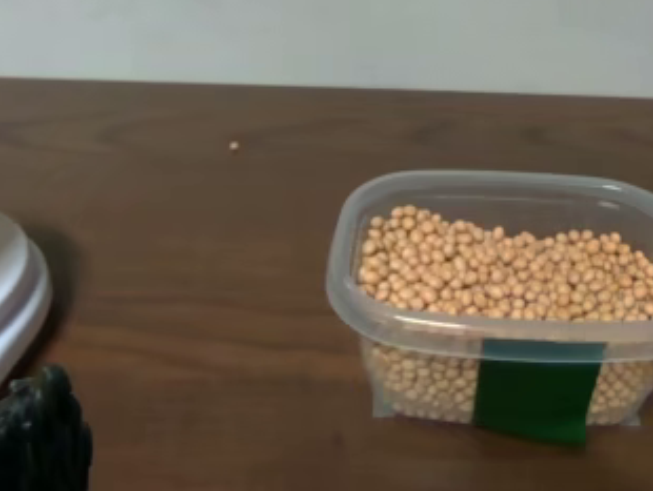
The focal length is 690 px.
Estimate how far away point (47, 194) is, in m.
0.457
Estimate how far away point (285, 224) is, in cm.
43.0
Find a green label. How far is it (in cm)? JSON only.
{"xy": [531, 401], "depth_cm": 27.8}
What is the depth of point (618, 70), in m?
0.617
